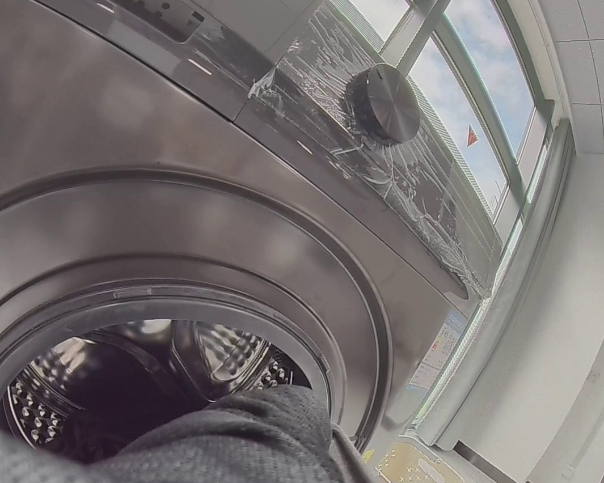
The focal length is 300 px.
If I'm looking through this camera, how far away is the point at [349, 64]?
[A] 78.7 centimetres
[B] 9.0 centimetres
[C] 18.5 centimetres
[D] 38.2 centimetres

[C] 18.5 centimetres

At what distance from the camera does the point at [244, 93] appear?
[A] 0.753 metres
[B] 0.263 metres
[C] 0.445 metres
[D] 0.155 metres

[D] 0.155 metres

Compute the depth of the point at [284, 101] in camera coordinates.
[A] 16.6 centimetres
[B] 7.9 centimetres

[A] 16.6 centimetres

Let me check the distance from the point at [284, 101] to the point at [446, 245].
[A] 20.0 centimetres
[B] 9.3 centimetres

[A] 20.0 centimetres

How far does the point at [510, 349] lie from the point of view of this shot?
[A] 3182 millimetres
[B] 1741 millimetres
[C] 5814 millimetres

[B] 1741 millimetres

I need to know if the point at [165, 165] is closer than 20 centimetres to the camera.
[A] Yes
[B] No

[A] Yes

